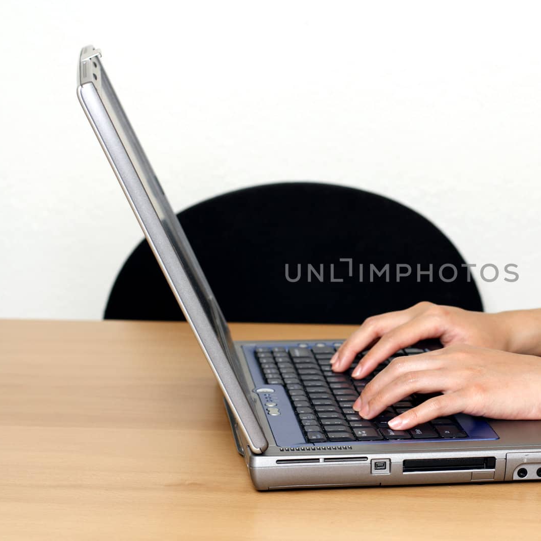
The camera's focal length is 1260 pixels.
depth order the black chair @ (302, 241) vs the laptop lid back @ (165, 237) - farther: The black chair
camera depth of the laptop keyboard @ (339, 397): 93.7 centimeters
